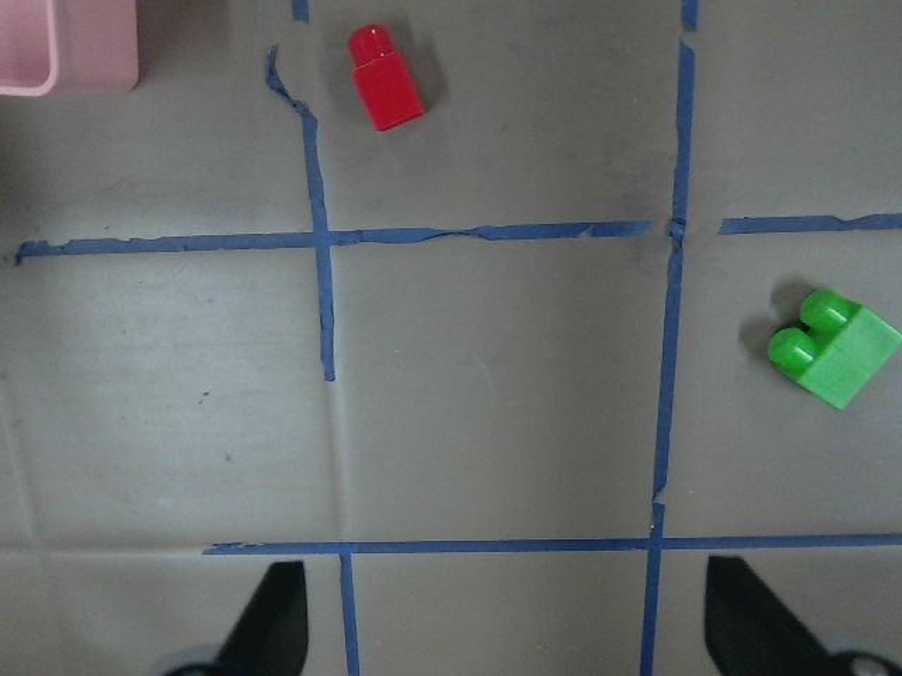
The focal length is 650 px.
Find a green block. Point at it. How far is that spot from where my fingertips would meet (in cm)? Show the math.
Where the fingertips would meet: at (503, 578), depth: about 16.0 cm
Green block: at (832, 358), depth: about 42.3 cm
Ahead = object depth - fingertip depth = 42.3 - 16.0 = 26.3 cm
Right of the fingertips: about 23.2 cm
Down from the fingertips: about -4.4 cm
Distance = sqrt(ahead^2 + right^2 + down^2) = sqrt(26.3^2 + 23.2^2 + (-4.4)^2) = 35.3 cm
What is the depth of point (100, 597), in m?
0.531
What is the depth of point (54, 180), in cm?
43.8
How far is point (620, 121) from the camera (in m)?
0.418
